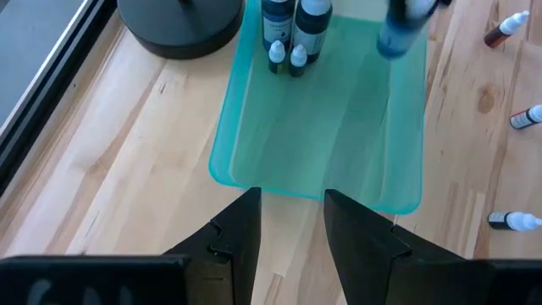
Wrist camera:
Counting only the direction the gripper points, the small bottle near x=497, y=35 is ahead of the jaw tips by 26.1 cm.
Ignoring sideways offset, the white cap near x=298, y=58 is ahead of the fingertips along the tool axis by 21.8 cm.
The black-tipped bottle near x=311, y=30 is located 22.4 cm from the end effector's fingertips.
The forward offset of the teal tray near x=320, y=130 from the gripper's fingertips along the gripper's pointing direction is 21.1 cm.
